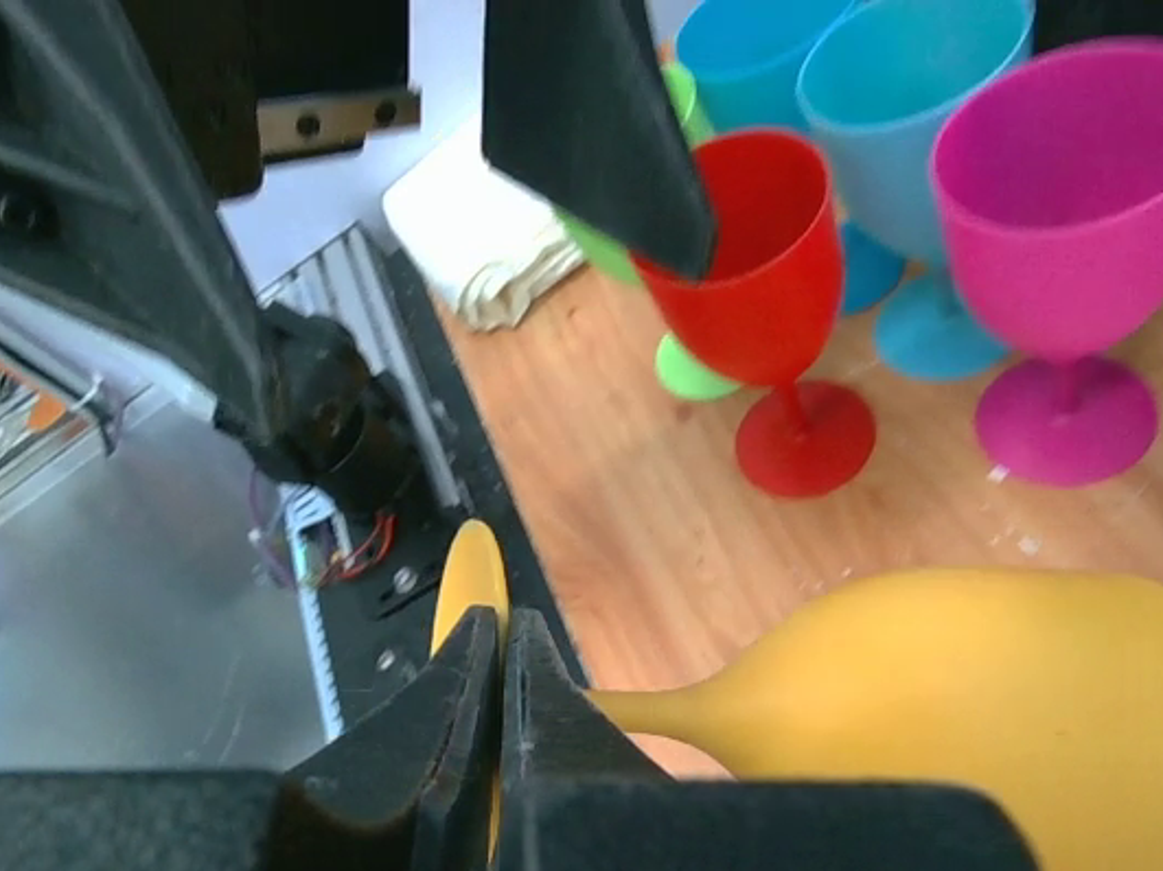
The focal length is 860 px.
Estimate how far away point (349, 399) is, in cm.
48.4
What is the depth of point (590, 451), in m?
0.522
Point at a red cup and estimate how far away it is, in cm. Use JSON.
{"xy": [758, 318], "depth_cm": 32.9}
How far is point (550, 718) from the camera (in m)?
0.093
